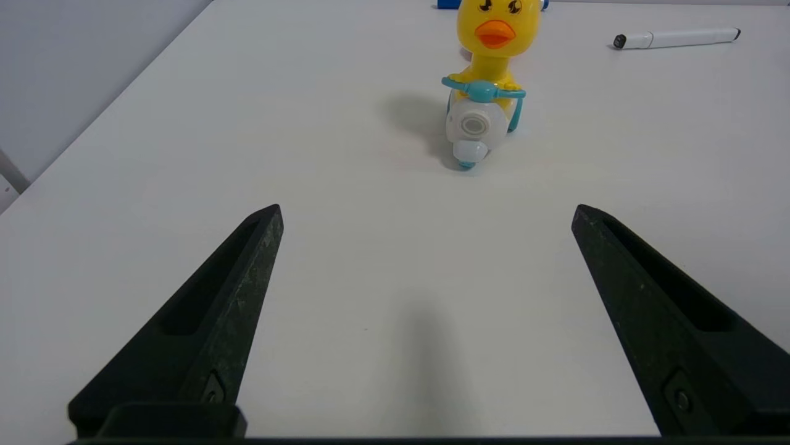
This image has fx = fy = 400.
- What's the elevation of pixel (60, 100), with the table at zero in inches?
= 1.0
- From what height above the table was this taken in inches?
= 6.8
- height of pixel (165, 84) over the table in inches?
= 0.0
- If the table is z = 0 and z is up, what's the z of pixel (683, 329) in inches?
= 4.2
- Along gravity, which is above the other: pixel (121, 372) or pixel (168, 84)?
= pixel (121, 372)
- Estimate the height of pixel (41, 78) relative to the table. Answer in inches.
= 1.7
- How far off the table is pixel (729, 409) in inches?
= 4.2
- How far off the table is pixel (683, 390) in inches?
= 3.9
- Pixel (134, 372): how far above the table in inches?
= 4.3
